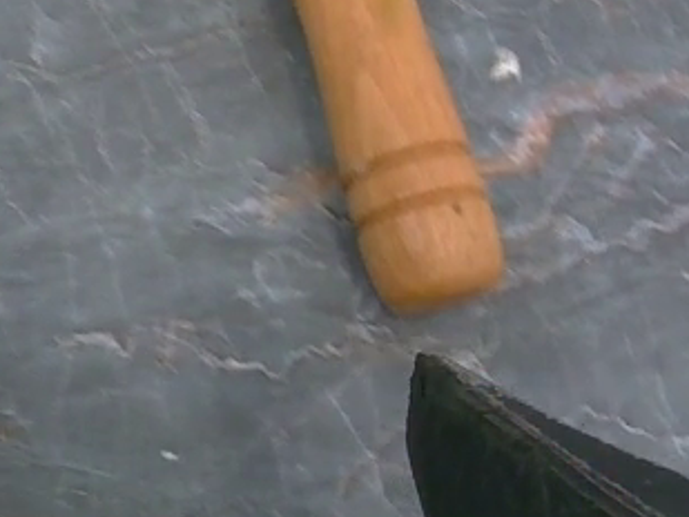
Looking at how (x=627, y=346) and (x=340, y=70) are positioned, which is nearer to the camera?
(x=340, y=70)

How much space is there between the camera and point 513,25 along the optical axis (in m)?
0.27

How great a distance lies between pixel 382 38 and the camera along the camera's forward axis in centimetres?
21.7

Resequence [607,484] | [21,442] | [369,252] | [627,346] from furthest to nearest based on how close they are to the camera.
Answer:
[627,346] → [369,252] → [21,442] → [607,484]

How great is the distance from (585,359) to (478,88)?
2.88 inches

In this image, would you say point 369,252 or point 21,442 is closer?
point 21,442

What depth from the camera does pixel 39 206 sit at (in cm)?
20.3

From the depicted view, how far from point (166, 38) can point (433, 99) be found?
2.59 inches

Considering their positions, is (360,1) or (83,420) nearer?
(83,420)

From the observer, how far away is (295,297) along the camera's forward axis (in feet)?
0.72

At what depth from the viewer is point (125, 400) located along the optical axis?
196 millimetres

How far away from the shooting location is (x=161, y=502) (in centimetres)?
19.2

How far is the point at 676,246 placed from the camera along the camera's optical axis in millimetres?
266

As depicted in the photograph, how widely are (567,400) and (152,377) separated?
0.10 metres

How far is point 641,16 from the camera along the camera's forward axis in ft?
0.95

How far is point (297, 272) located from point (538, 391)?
6.2cm

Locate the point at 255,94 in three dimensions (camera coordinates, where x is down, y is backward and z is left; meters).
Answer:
(-0.040, -0.235, 0.022)

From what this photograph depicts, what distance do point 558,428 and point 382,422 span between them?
101 millimetres

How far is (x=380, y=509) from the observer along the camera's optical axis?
210 millimetres

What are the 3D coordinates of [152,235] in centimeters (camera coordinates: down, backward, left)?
(-0.5, -21.1, 4.3)

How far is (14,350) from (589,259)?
0.14 metres

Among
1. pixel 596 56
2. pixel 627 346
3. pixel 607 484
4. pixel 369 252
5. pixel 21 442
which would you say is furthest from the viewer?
pixel 596 56

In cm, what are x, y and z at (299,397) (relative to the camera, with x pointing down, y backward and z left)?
(3.0, -21.1, 1.0)
